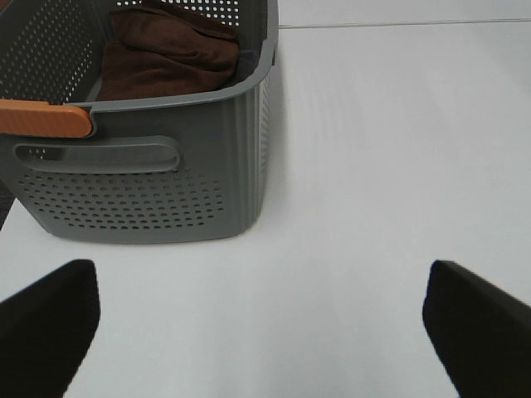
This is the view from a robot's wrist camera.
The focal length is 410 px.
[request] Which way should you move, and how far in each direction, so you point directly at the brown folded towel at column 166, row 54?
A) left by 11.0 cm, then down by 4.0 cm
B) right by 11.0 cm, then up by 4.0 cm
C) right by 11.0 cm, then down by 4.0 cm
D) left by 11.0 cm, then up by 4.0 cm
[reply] D
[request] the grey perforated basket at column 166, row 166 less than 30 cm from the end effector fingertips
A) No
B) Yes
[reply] B
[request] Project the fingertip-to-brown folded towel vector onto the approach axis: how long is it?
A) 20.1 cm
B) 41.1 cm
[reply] B
